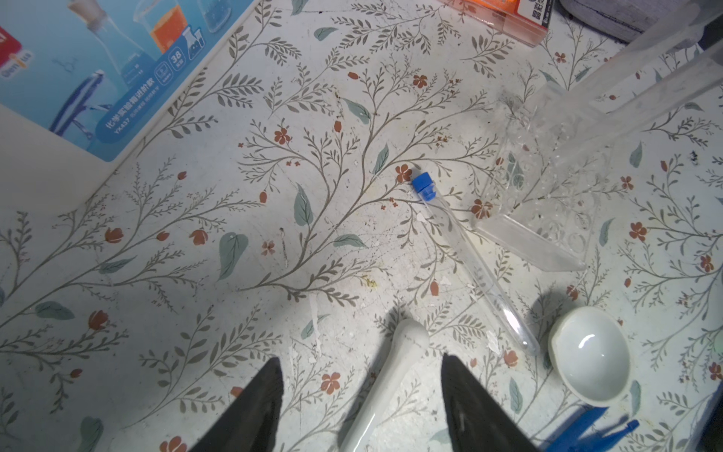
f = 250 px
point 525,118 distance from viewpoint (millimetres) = 250
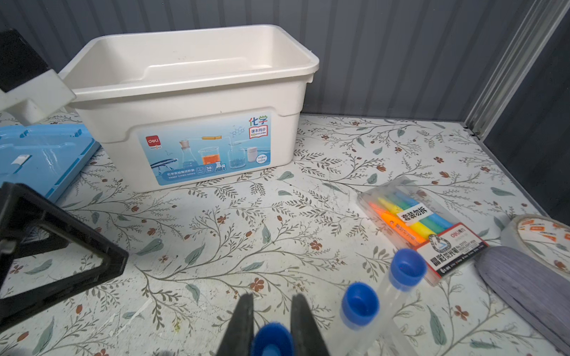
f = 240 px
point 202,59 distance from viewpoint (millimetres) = 454
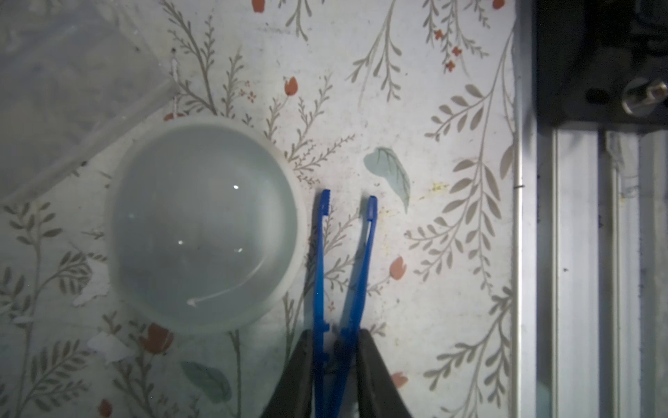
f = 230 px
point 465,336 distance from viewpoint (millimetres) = 102
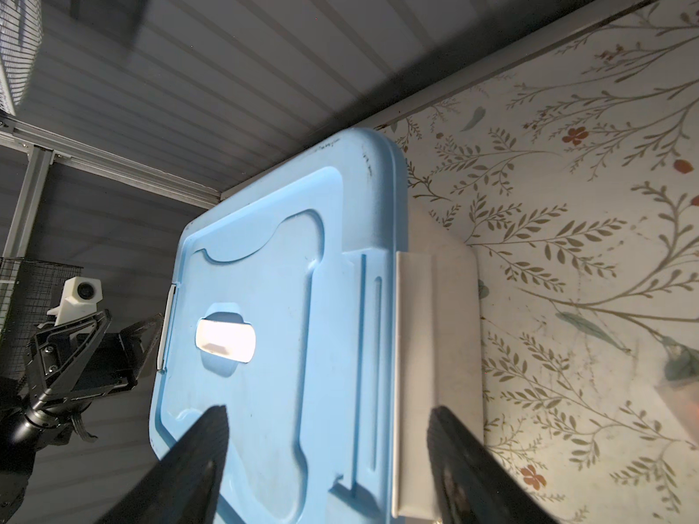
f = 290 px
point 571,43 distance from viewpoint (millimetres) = 260
